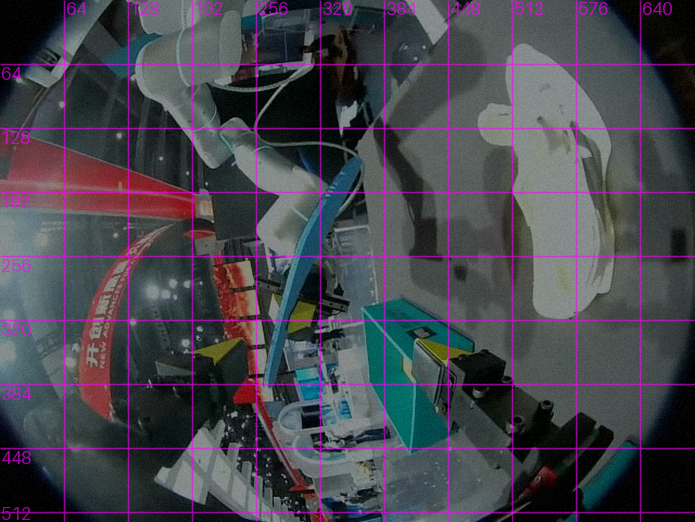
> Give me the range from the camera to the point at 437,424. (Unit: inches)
15.6 inches
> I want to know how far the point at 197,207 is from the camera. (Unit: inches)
208.4 inches
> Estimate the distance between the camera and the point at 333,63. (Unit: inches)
118.4 inches
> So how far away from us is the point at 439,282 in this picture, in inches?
19.8 inches
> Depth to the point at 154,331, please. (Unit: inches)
148.5 inches
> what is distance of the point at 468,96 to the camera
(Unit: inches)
10.6 inches
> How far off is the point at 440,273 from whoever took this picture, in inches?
19.5 inches
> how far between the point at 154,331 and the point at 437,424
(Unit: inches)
224.3 inches
